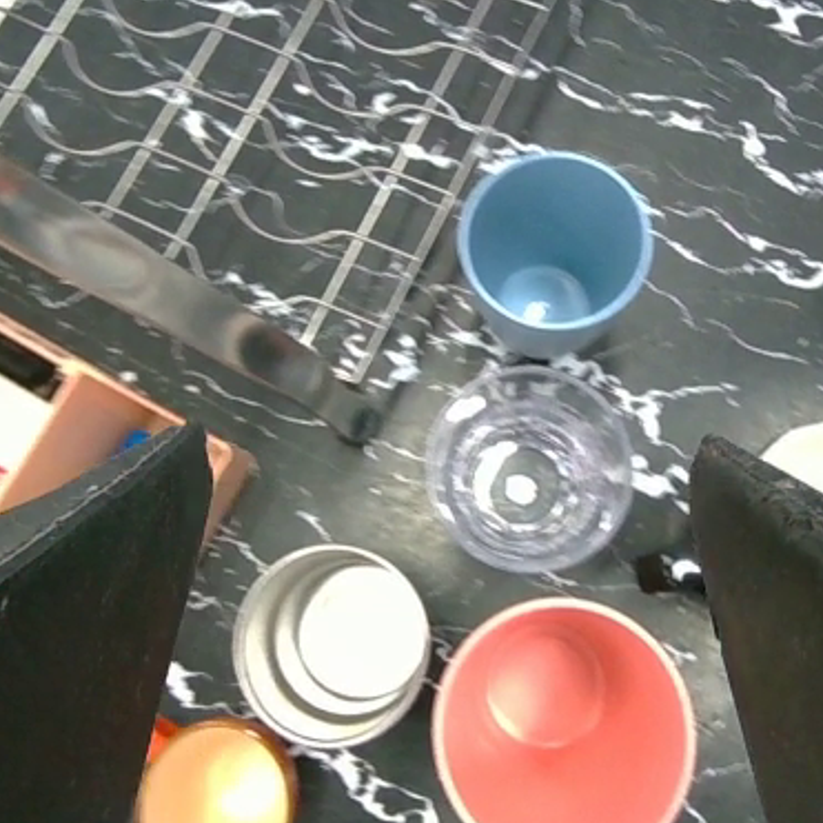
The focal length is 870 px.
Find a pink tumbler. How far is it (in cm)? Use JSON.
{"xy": [562, 724], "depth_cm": 40.7}
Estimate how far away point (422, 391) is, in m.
0.452
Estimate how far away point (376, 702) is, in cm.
40.9
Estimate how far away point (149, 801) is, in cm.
35.8
